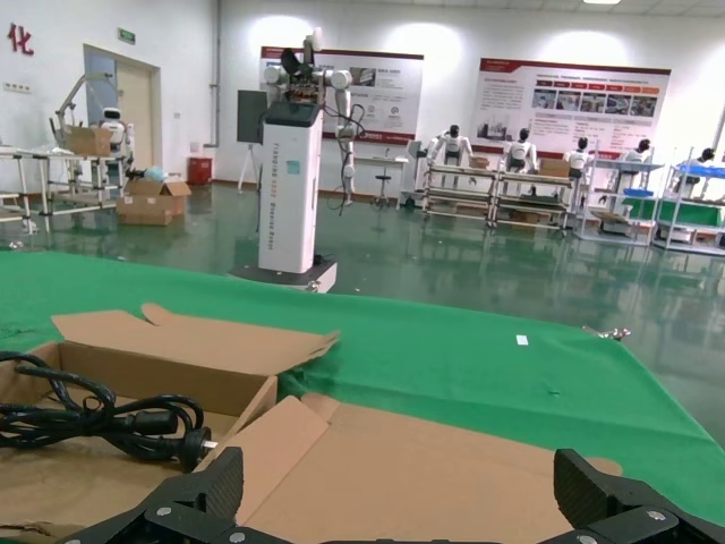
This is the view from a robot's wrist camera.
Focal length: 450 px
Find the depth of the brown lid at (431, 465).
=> Close to 39 centimeters.
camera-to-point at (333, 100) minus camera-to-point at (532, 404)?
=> Around 218 centimeters deeper.
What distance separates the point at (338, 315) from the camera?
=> I'd say 75 centimeters.
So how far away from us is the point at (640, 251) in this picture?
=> Around 530 centimeters.
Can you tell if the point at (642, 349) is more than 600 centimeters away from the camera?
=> no
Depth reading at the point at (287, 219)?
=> That's 258 centimeters.
